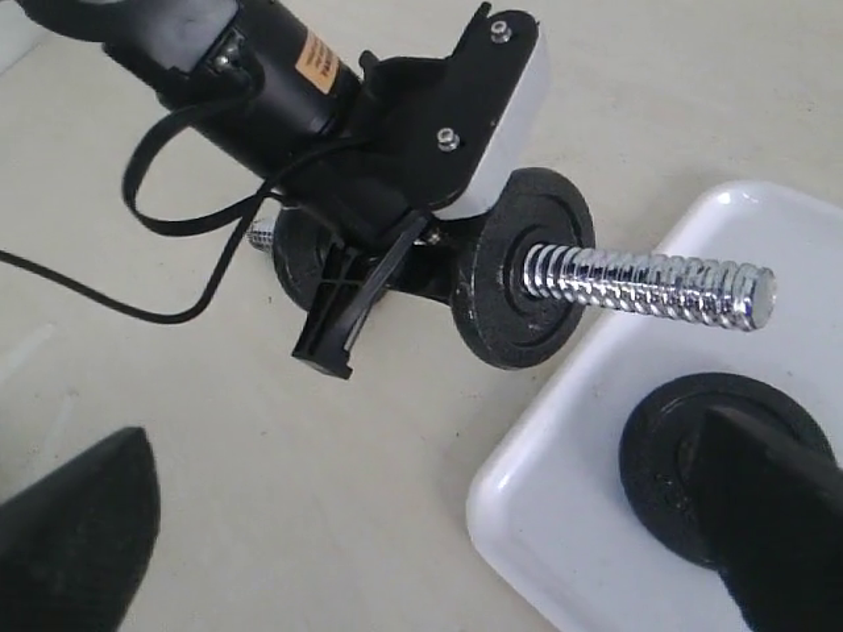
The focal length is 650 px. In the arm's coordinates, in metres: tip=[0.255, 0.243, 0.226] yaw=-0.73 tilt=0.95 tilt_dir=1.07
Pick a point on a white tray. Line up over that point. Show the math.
White tray: at (555, 526)
Where the gripper would land: (551, 605)
Error right in the image ≈ 0.006 m
Error up in the image ≈ 0.036 m
Image right, in the arm's axes = (cos(yaw), sin(yaw)) = (cos(-0.73), sin(-0.73)) = (0.745, -0.667)
Image up, in the arm's axes = (-sin(yaw), cos(yaw)) = (0.667, 0.745)
Move = error right · image right + error up · image up = 0.006 · (0.745, -0.667) + 0.036 · (0.667, 0.745) = (0.028, 0.023) m
Target = tip + move = (0.255, 0.243) + (0.028, 0.023) = (0.283, 0.266) m
Distance to move = √(0.028² + 0.023²) = 0.036 m
Already lined up (within 0.02 m)? 0.036 ≥ 0.02, so no
